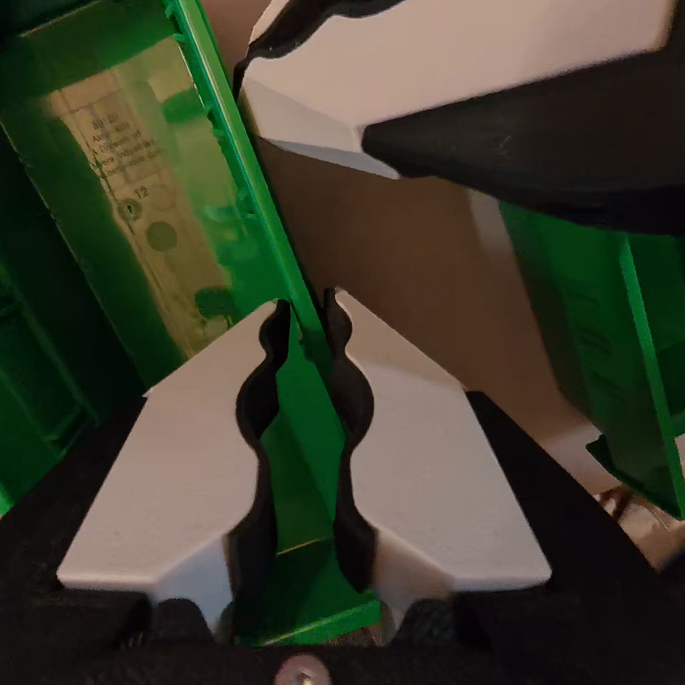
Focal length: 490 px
Which lies at a shorter distance from the camera: pixel (453, 160) or pixel (566, 387)?
A) pixel (453, 160) B) pixel (566, 387)

A

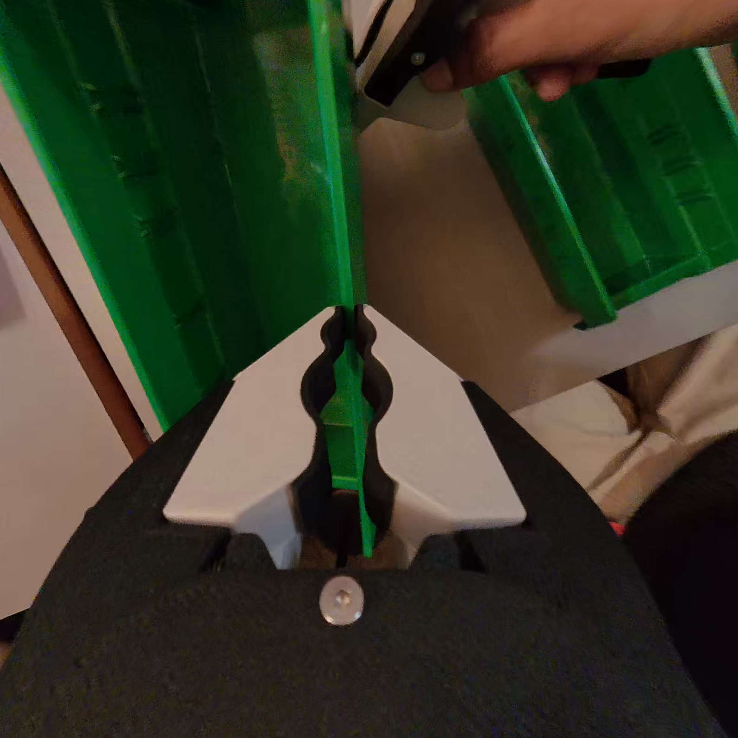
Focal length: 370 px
Which lies at a shorter distance from the camera: the lifted green bin at (174, 152) or pixel (574, 303)?
A) pixel (574, 303) B) the lifted green bin at (174, 152)

B

